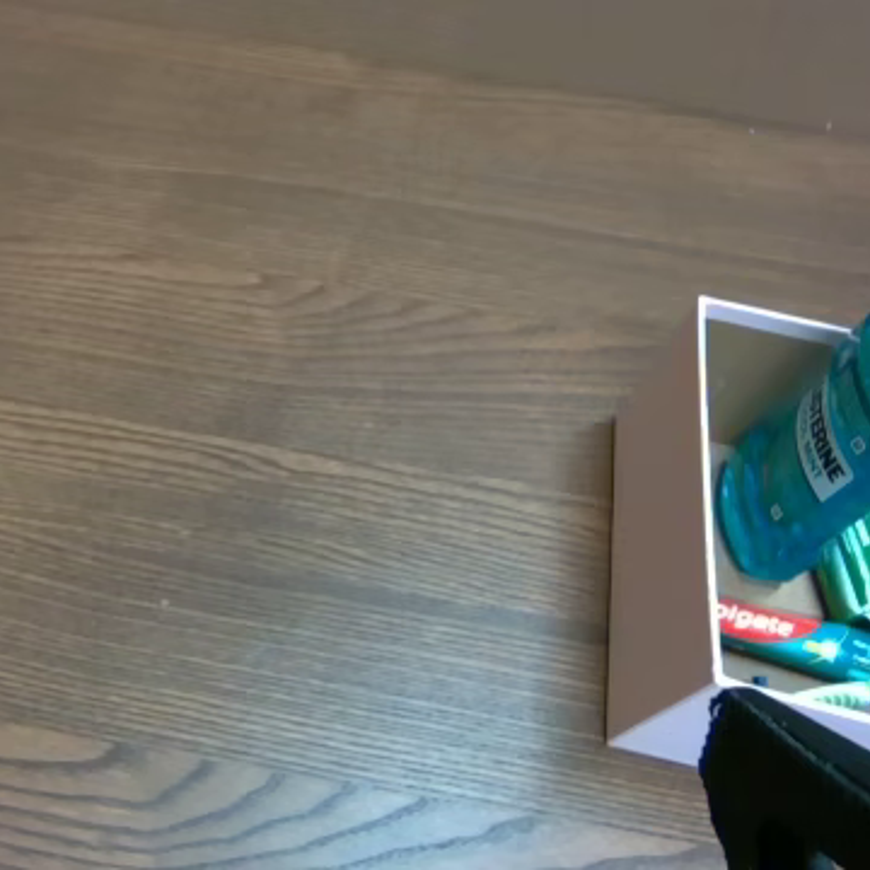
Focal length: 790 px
Tool tip moves 320 millimetres along its heading. Still short of the Colgate toothpaste tube afterwards?
No.

Robot, is the bottle under 500 millimetres from your finger tips?
Yes.

I need to line up with the Colgate toothpaste tube. How far sideways, in millimetres? Roughly is fine.
243 right

